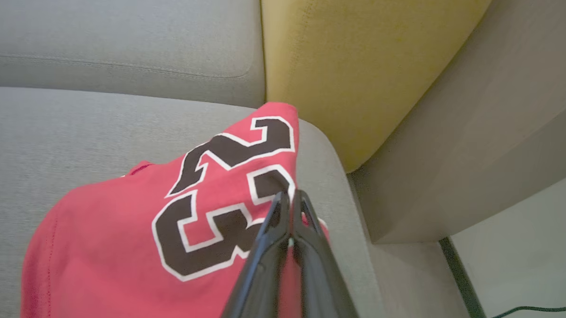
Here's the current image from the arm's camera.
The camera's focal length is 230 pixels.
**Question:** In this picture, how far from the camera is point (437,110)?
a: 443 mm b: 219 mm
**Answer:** a

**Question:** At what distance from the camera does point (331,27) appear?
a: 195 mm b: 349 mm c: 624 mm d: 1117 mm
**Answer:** b

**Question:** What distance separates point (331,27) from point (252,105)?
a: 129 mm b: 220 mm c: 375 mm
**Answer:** b

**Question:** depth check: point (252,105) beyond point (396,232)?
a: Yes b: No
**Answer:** b

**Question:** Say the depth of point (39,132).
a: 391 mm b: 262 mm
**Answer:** b

